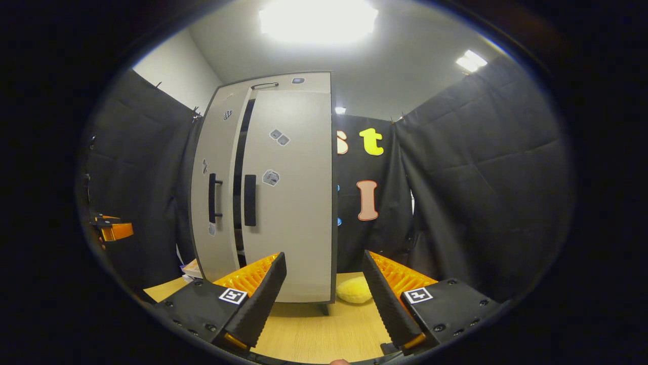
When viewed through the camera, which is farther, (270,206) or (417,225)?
(417,225)

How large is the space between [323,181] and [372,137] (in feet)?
3.144

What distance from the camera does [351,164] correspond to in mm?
1121

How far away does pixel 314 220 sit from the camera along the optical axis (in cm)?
41.3

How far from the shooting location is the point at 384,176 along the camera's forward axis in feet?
3.723

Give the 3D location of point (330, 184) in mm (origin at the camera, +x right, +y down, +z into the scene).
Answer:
(13, -5, 434)

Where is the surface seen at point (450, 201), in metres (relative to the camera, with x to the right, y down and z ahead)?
(0.693, 0.091, 0.697)

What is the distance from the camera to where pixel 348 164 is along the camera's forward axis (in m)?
1.119

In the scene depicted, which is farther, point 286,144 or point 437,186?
point 437,186

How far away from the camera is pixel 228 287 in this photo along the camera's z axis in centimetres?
7.0

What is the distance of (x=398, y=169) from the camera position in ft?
3.731

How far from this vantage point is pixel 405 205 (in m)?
1.053

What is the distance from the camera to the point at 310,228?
0.408m

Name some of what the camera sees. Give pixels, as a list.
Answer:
- narrow dark slit [238,167]
- table [314,329]

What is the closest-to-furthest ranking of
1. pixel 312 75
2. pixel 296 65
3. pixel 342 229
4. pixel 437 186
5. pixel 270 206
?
pixel 270 206, pixel 312 75, pixel 437 186, pixel 342 229, pixel 296 65

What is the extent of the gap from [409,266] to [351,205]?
663mm

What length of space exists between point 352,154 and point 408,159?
16.88 inches

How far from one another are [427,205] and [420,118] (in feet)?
2.273
